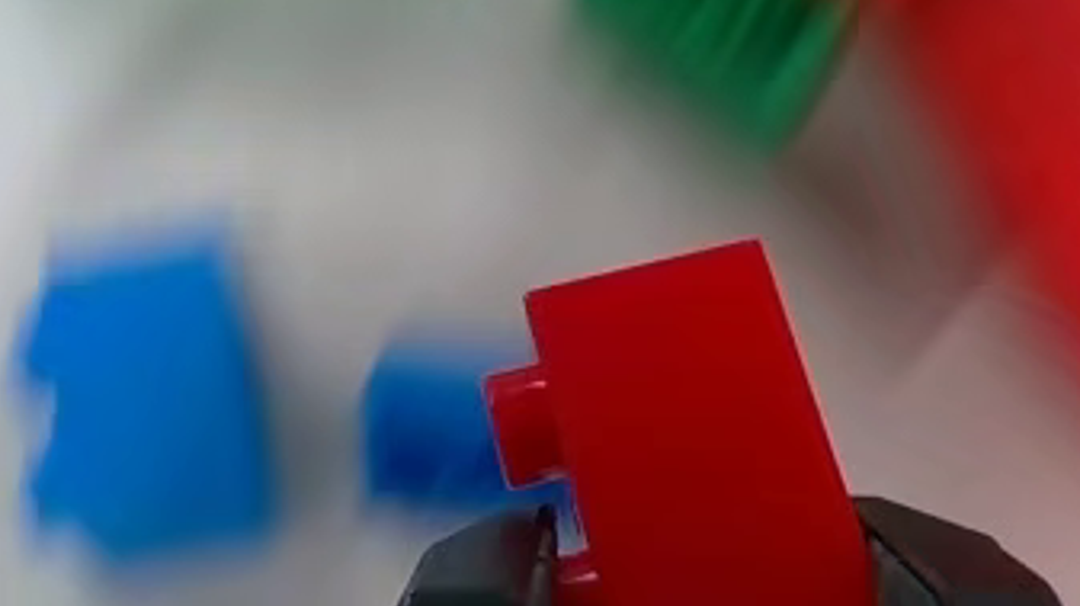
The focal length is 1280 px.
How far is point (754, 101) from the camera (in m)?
0.157
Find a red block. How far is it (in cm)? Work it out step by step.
Pixel: (693, 482)
Endpoints: (565, 509), (828, 439)
Size in pixels = √((828 − 565)² + (509 − 439)²) = 272 px
Physical size ≈ 2.0 cm
Distance = focal length × physical size / size in pixels = 1280 × 2.0 / 272 = 9.4 cm
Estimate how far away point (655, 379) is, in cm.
9.4
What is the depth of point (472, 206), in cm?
16.2
